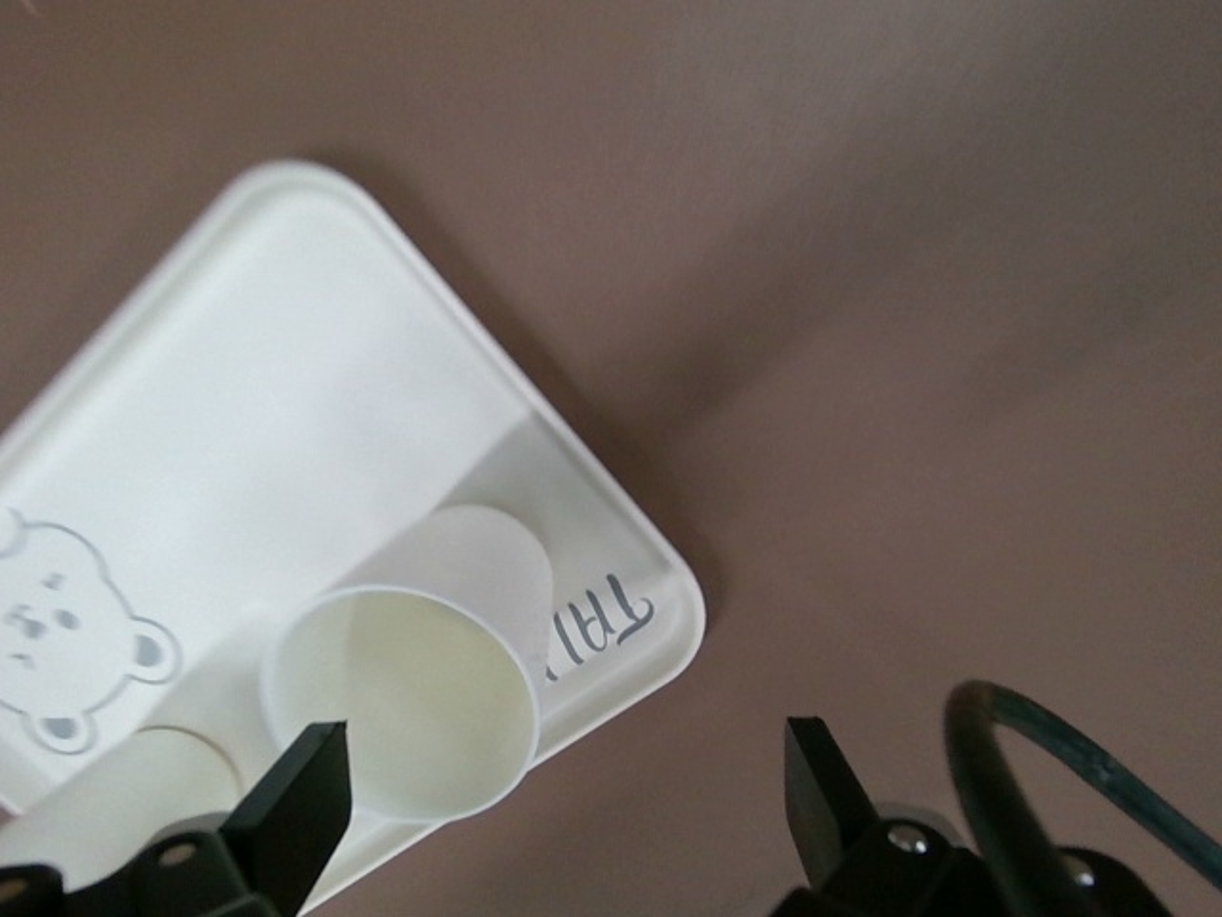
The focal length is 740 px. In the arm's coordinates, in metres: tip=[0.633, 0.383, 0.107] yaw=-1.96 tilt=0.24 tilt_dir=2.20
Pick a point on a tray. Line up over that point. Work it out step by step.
Tray: pixel (291, 392)
Spot straight below the gripper: (618, 535)
Offset right in the image ≈ -0.115 m
Offset up in the image ≈ 0.052 m
Image right, in the arm's axes = (cos(yaw), sin(yaw)) = (cos(-1.96), sin(-1.96)) = (-0.379, -0.925)
Image up, in the arm's axes = (-sin(yaw), cos(yaw)) = (0.925, -0.379)
Move = offset right × image right + offset up × image up = -0.115 × (-0.379, -0.925) + 0.052 × (0.925, -0.379) = (0.092, 0.087) m
Target = tip + move = (0.633, 0.383) + (0.092, 0.087) = (0.725, 0.470) m
Distance to move = √(0.092² + 0.087²) = 0.127 m
Lined up already (within 0.02 m)? 0.127 ≥ 0.02, so no
